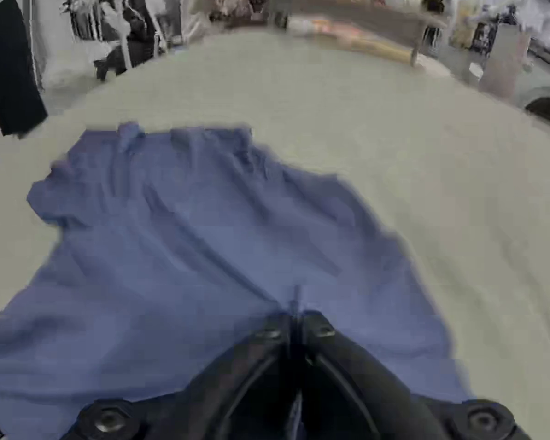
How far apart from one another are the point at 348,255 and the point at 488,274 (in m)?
0.162

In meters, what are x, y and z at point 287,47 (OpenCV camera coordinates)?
(0.030, -0.511, 0.665)

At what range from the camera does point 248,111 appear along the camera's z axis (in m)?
0.372

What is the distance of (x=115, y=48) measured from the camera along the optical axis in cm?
164.4

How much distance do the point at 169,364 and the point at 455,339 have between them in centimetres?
22.5

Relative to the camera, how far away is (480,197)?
0.937ft

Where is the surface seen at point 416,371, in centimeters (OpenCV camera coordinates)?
(10.4, 11.7, 15.9)

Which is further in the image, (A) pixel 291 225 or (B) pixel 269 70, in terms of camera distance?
(B) pixel 269 70

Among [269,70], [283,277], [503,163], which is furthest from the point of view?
[269,70]

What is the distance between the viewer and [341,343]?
0.272 ft

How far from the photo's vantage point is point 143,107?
37.5 centimetres

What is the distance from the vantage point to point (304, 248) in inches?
8.73

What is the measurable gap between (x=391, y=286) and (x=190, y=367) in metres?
0.169

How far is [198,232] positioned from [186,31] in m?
1.468

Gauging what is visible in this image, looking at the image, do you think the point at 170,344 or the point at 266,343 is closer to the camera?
the point at 266,343

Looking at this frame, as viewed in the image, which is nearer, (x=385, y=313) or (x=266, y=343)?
(x=266, y=343)

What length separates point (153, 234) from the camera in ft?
0.726

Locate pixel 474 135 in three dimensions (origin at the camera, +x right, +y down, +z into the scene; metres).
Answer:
(0.403, -0.165, 0.410)

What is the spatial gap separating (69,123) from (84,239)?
29.0 centimetres

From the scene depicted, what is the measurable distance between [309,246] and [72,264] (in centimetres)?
21.8

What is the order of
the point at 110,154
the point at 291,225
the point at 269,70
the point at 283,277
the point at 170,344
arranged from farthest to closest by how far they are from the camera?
1. the point at 269,70
2. the point at 110,154
3. the point at 291,225
4. the point at 283,277
5. the point at 170,344

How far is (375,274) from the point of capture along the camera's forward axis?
21.1 centimetres

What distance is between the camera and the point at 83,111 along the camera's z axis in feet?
1.226
